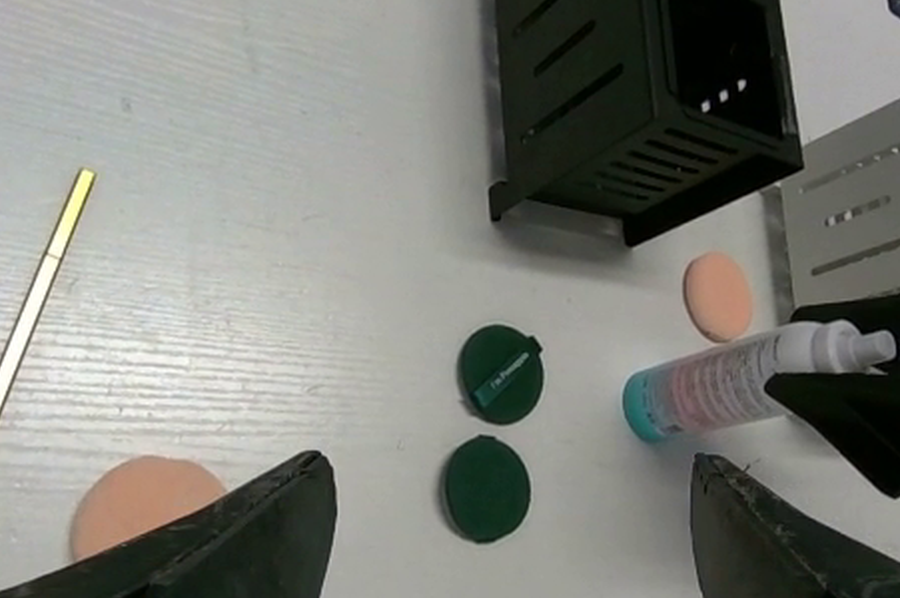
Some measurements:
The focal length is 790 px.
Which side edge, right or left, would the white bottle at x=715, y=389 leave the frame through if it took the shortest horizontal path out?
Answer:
right
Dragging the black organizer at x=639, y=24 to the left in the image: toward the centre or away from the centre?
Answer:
toward the centre
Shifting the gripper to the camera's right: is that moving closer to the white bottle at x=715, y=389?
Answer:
yes
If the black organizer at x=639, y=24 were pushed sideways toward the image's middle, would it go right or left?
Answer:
left
